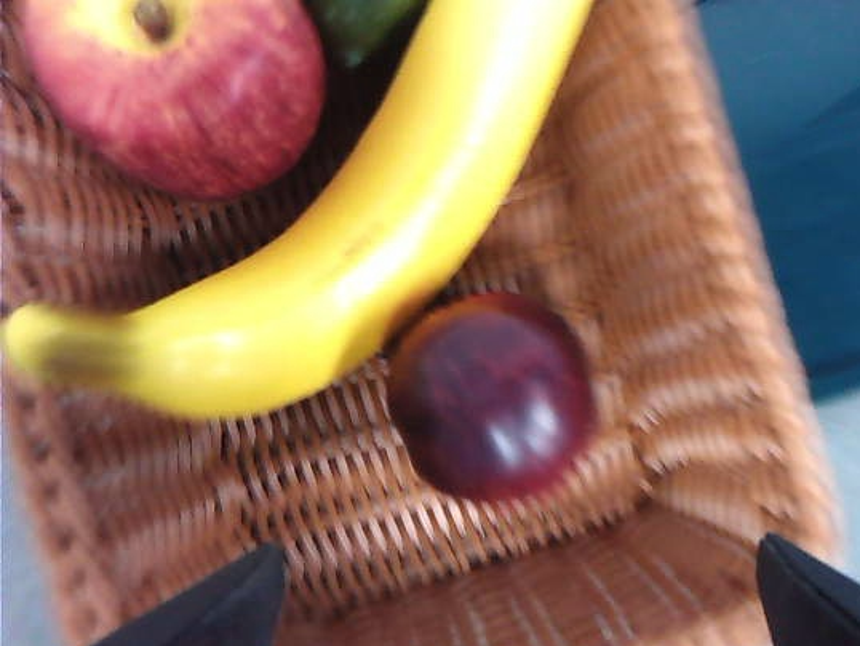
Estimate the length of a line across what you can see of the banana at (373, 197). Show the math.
Actual size ~ 15.3 cm
Endpoints: (114, 391), (571, 51)
Apparent size = sqrt((571 - 114)**2 + (391 - 51)**2) = 570 px
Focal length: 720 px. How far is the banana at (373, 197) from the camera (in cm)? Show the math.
Depth = focal length * actual size / apparent size = 720 * 15.3 / 570 = 19.3 cm
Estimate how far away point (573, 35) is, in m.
0.212
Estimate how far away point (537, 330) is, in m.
0.193
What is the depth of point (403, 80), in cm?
21.1
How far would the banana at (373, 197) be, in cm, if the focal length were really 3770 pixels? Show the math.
Depth = focal length * actual size / apparent size = 3770 * 15.3 / 570 = 101.2 cm
